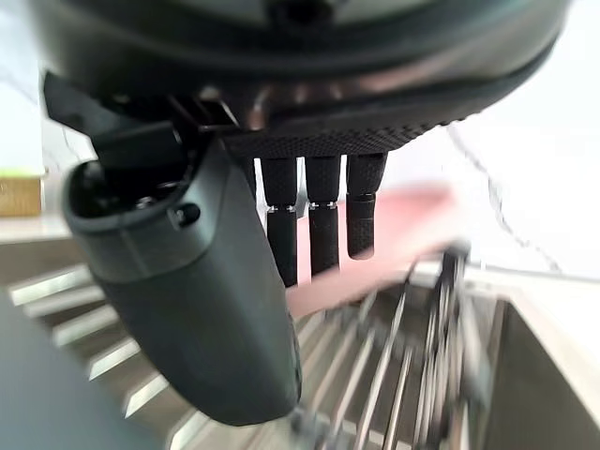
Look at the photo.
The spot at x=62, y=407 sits nineteen centimetres from the camera.
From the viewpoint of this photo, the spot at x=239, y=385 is seven centimetres away.
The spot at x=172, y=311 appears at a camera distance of five centimetres.
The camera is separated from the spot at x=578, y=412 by fourteen centimetres.
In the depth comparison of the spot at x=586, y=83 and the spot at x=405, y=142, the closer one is the spot at x=405, y=142.
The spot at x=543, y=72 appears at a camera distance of thirty-eight centimetres.
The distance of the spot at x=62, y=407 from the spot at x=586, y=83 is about sixty-four centimetres.
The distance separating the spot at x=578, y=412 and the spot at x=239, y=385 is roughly nineteen centimetres.
